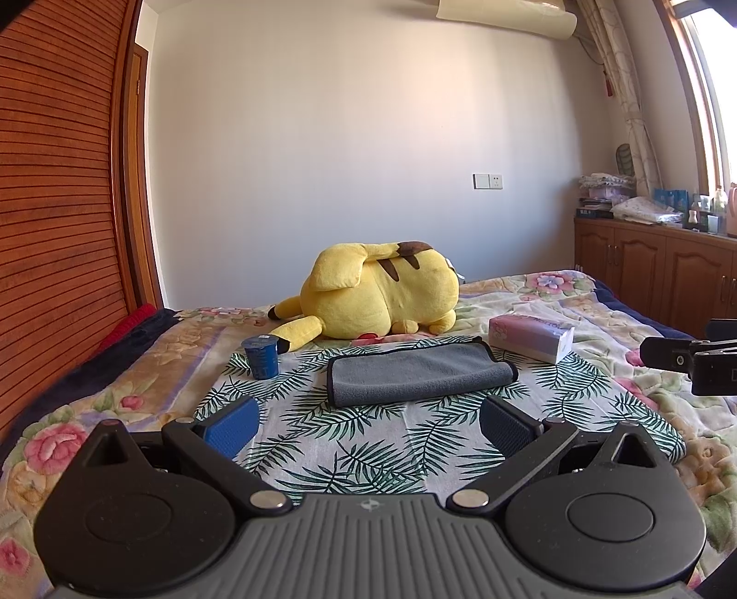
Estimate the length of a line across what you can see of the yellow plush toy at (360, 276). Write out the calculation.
Actual size ≈ 20.8 cm
Endpoints: (357, 243), (367, 333)
Size in the image = sqrt((367 - 357)^2 + (333 - 243)^2) = 91 px
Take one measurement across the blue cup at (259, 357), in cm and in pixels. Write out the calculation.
Actual size ≈ 5.3 cm
Endpoints: (246, 357), (277, 357)
Size in the image = 277 - 246 = 31 px
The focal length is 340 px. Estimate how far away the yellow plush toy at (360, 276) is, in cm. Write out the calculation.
Depth = focal length * actual size / size in the image = 340 * 20.8 / 91 = 77.7 cm
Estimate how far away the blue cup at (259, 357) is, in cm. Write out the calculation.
Depth = focal length * actual size / size in the image = 340 * 5.3 / 31 = 58.1 cm
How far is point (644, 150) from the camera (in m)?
1.198
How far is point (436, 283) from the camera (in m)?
0.769
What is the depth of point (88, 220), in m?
0.590
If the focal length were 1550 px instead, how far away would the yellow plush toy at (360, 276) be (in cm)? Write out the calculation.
Depth = focal length * actual size / size in the image = 1550 * 20.8 / 91 = 354.3 cm
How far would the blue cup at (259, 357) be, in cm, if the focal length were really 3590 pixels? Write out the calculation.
Depth = focal length * actual size / size in the image = 3590 * 5.3 / 31 = 613.8 cm
